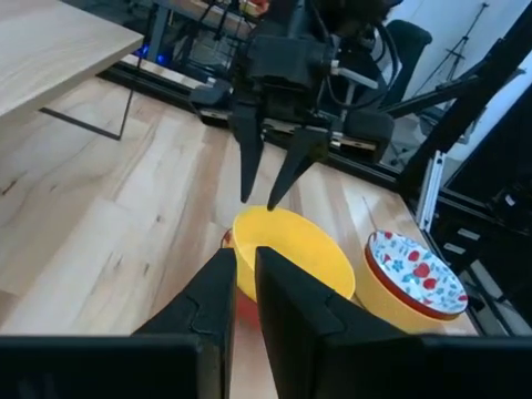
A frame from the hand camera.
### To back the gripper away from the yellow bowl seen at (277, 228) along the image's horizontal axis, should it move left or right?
Left

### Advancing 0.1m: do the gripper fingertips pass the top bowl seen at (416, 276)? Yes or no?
No

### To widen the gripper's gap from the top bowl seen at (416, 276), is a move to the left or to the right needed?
Left

